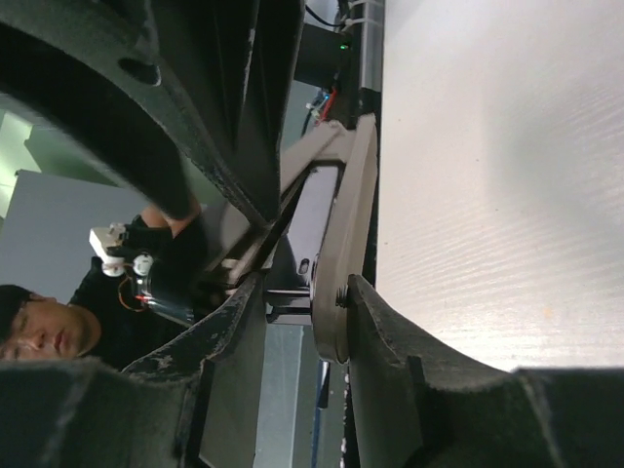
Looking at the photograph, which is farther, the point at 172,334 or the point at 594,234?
the point at 172,334

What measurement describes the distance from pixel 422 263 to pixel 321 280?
176mm

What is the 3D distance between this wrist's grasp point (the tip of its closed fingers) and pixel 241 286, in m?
0.03

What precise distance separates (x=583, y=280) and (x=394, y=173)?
7.49 inches

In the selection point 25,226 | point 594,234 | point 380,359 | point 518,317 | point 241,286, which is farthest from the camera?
point 25,226

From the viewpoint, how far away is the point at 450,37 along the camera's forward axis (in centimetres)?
29.2

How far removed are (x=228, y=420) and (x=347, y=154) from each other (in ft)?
0.41

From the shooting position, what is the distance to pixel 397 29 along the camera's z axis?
378 millimetres

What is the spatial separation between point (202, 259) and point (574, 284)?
0.491ft

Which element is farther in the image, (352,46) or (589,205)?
(352,46)

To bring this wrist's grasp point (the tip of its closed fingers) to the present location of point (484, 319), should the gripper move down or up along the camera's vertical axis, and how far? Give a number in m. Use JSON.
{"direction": "down", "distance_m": 0.027}

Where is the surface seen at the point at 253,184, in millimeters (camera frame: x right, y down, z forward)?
(-20, -16, 139)

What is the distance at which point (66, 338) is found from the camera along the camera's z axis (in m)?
0.98

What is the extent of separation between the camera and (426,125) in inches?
12.00

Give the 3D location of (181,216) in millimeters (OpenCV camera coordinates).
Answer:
(-49, -6, 159)

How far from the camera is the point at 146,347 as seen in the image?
1.07 metres

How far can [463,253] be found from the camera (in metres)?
0.24

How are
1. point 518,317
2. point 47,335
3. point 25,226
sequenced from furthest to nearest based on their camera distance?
point 25,226
point 47,335
point 518,317

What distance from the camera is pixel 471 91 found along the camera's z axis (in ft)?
0.86

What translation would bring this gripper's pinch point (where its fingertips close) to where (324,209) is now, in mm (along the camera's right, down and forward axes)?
(6, -26, 3)

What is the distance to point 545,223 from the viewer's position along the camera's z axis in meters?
0.19

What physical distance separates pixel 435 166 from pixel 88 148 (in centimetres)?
22.0

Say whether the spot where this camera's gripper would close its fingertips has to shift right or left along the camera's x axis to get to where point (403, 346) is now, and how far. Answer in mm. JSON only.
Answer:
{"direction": "right", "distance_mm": 20}

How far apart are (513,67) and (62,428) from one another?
0.844ft

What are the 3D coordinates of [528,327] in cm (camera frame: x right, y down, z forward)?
(9.9, 4.3, 19.1)

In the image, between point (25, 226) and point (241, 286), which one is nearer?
point (241, 286)

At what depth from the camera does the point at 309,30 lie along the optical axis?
1.481 ft
